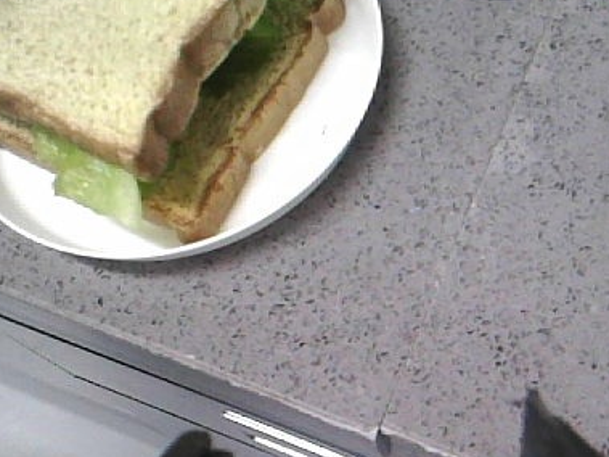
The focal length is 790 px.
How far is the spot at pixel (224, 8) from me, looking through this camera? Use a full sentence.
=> The camera sees the spot at pixel (224, 8) at a depth of 0.289 m.
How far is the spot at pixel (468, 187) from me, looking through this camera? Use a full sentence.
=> The camera sees the spot at pixel (468, 187) at a depth of 0.306 m.
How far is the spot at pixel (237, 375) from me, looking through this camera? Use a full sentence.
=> The camera sees the spot at pixel (237, 375) at a depth of 0.290 m.
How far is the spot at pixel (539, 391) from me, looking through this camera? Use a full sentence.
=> The camera sees the spot at pixel (539, 391) at a depth of 0.265 m.
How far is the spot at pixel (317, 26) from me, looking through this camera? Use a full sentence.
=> The camera sees the spot at pixel (317, 26) at a depth of 0.335 m.
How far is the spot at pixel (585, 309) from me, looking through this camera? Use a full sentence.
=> The camera sees the spot at pixel (585, 309) at a depth of 0.275 m.
